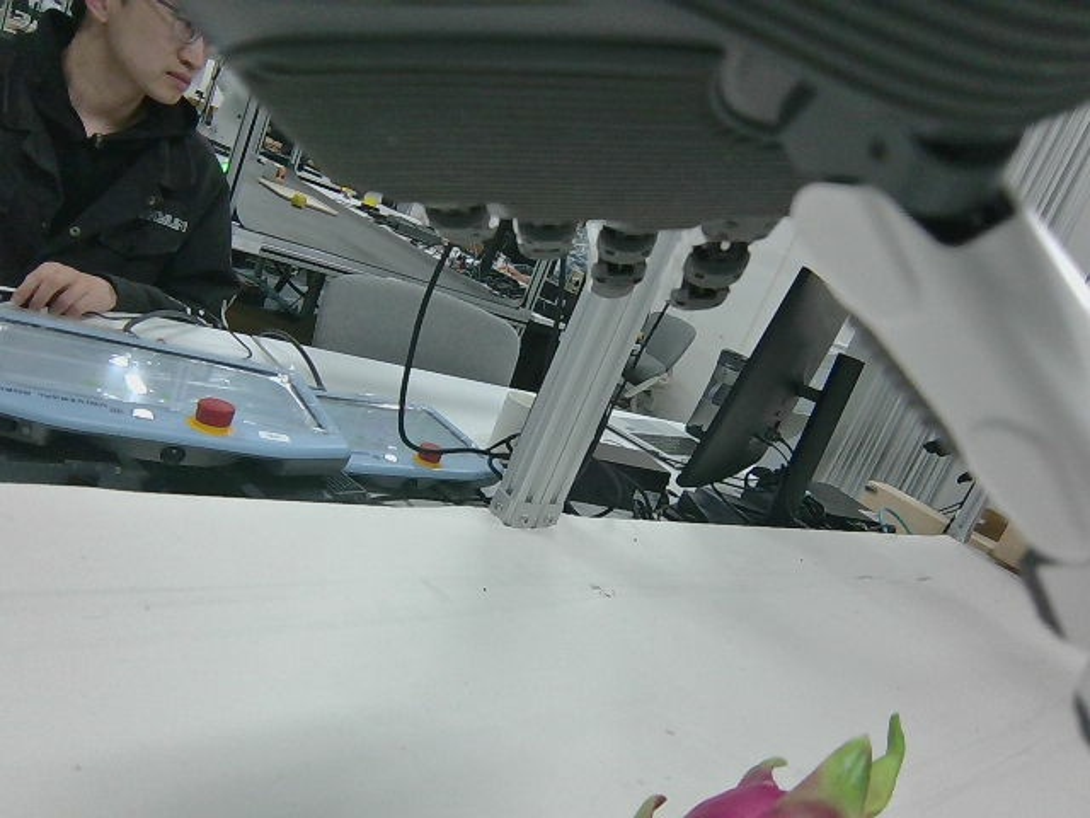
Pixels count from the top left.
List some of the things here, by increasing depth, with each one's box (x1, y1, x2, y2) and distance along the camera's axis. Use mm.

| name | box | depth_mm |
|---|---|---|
| red emergency stop button | [191, 397, 235, 435] | 617 |
| red emergency stop button | [416, 443, 443, 469] | 914 |
| black computer monitor | [678, 268, 862, 525] | 1097 |
| gray chair | [313, 274, 519, 385] | 1472 |

